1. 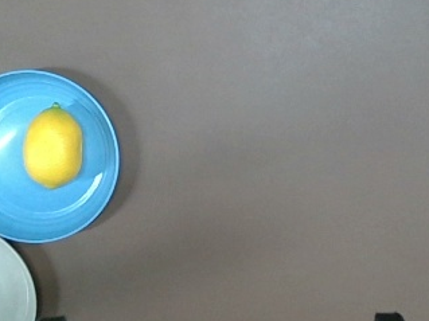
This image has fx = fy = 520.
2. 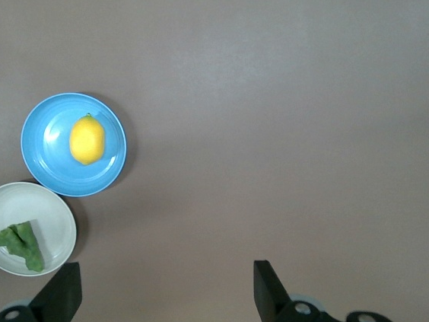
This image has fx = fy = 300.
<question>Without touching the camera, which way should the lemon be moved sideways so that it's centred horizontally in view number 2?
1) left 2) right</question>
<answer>2</answer>
